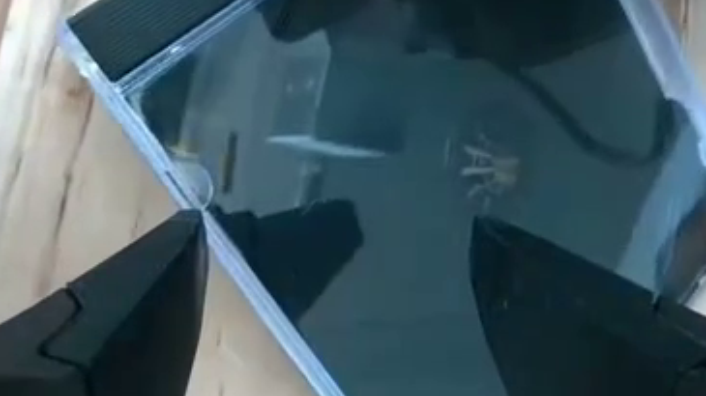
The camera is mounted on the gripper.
The case at (376, 84), left or right of the fingertips, and how much? Use centimeters. Count left as positive. -0.7
What is the remaining forward travel for the fingers to reach the case at (376, 84)? Use centimeters. 3.5
